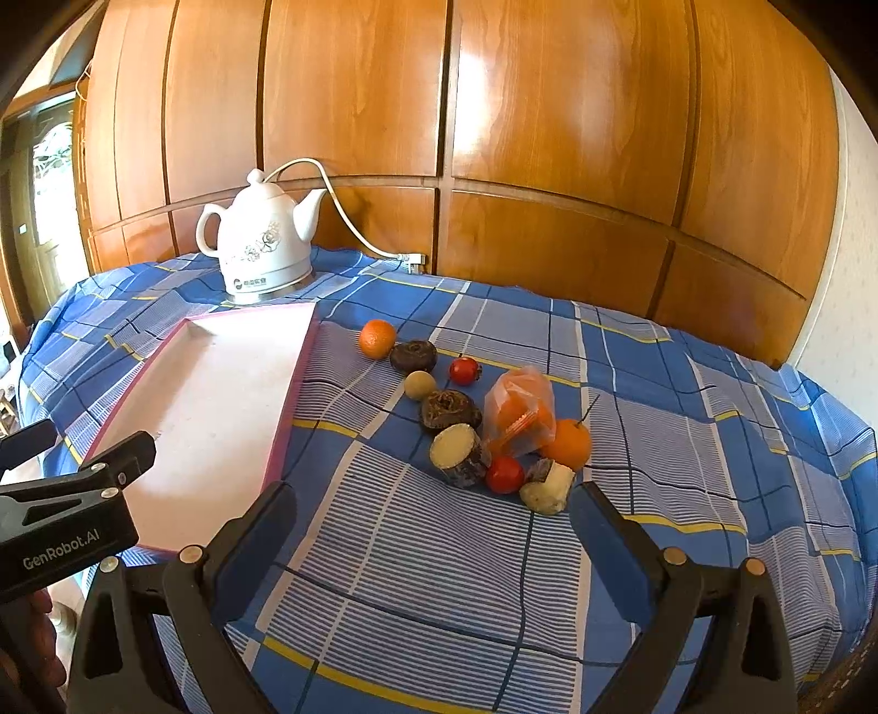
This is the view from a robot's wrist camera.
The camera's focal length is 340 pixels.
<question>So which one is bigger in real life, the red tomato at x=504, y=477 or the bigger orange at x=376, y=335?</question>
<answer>bigger orange</answer>
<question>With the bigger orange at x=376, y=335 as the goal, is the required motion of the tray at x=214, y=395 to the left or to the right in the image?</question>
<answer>right</answer>
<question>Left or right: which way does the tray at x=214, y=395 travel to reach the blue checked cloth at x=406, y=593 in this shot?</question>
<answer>right</answer>
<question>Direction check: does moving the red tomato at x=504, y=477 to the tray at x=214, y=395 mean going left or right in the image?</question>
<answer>left</answer>
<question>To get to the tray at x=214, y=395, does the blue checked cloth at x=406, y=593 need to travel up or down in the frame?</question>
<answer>up</answer>
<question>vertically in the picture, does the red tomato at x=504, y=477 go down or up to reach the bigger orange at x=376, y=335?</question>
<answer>up</answer>
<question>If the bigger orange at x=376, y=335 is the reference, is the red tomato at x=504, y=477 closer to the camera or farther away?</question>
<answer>closer</answer>
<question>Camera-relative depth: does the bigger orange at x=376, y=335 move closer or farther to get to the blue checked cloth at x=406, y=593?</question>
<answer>closer</answer>
